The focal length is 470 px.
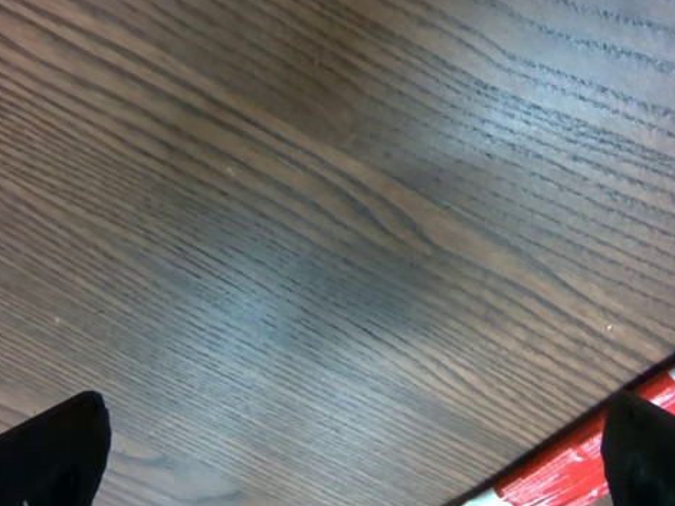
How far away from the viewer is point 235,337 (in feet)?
0.618

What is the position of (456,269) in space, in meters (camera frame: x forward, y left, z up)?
(0.168, -0.043, -0.006)

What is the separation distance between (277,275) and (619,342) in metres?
0.131

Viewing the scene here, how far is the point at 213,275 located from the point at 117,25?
0.090 meters

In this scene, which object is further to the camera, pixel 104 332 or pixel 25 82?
pixel 104 332

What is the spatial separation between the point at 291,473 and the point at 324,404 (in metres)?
0.043

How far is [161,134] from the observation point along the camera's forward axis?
16.2cm

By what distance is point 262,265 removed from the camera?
0.577ft

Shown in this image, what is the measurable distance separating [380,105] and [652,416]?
113mm

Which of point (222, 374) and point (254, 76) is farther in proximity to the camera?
point (222, 374)

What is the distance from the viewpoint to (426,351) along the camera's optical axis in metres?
0.182

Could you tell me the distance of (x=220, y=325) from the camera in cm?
18.7

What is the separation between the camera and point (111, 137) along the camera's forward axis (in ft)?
0.539

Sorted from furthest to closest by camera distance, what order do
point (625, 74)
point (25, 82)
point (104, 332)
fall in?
point (104, 332), point (25, 82), point (625, 74)

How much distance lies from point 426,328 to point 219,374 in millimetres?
88

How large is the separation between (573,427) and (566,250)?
0.078 metres

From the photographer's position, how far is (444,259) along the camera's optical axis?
0.550ft

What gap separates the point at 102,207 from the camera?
0.571ft

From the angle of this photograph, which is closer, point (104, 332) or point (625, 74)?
point (625, 74)

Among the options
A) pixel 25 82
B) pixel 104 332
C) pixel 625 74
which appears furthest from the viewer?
pixel 104 332

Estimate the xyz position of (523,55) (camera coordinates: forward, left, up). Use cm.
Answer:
(14.2, -5.7, 6.1)

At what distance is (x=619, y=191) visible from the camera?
15.3 centimetres

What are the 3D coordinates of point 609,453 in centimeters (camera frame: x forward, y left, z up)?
(8.2, -4.9, -3.6)
